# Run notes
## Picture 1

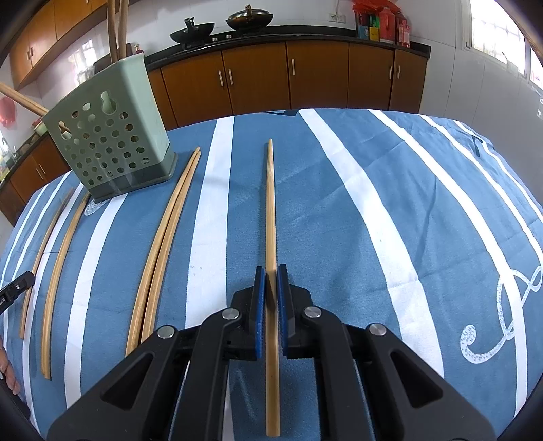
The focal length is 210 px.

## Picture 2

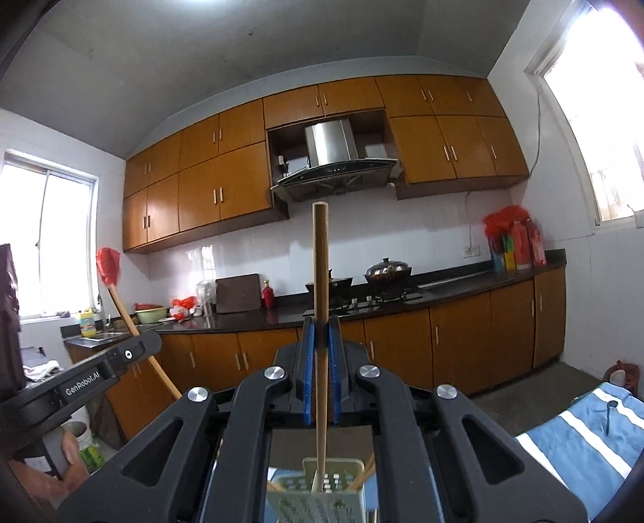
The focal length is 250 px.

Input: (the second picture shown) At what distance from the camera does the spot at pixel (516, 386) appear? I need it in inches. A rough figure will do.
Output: 44
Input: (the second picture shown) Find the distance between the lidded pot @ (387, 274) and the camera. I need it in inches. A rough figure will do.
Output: 57
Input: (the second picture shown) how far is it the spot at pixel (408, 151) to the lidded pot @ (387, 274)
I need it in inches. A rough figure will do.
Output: 33
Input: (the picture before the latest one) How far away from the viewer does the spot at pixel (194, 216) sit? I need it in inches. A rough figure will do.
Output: 7
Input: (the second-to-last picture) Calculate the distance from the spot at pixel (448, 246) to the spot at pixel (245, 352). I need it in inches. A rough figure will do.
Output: 6
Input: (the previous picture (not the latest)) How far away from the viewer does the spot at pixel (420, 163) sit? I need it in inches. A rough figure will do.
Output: 8
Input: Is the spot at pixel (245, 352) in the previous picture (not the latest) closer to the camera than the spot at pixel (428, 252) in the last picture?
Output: yes
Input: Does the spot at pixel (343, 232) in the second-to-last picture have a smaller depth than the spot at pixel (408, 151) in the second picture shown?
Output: yes
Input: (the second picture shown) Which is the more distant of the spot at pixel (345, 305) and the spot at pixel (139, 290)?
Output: spot at pixel (139, 290)
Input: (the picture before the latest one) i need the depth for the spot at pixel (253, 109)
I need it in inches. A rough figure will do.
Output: 46
